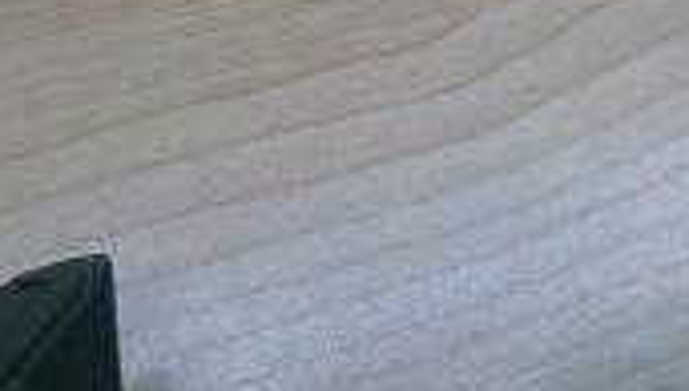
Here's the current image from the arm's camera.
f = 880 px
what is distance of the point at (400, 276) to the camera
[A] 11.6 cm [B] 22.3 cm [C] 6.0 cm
[A] 11.6 cm
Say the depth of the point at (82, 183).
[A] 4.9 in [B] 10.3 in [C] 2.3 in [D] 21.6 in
[A] 4.9 in
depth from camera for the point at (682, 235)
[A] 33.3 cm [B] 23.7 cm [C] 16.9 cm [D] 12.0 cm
[D] 12.0 cm
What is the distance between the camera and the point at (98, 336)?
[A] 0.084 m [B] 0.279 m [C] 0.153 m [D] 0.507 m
[A] 0.084 m
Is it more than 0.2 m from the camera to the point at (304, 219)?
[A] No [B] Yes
[A] No
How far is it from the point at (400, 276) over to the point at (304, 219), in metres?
0.016 m
